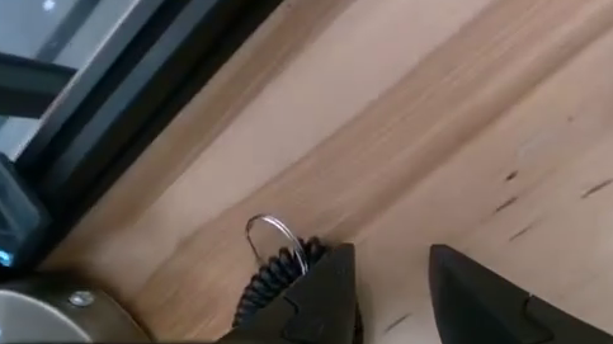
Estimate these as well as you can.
hand-frame displacement to the black coil at <279, 272> = left by 3.2 cm / down by 0.6 cm / forward by 0.6 cm
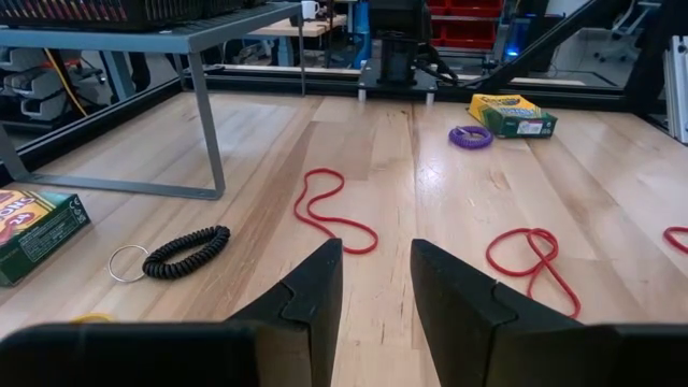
hand-frame displacement to the box at <510, 116> = right by 19.0 cm / up by 0.2 cm / forward by 34.0 cm
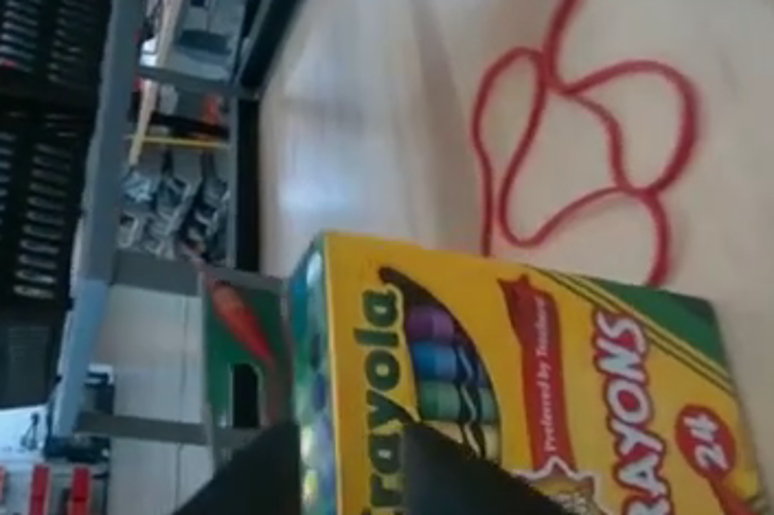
hand-frame displacement to the box at <558, 364> = right by 4.3 cm / up by 0.2 cm / forward by 3.5 cm
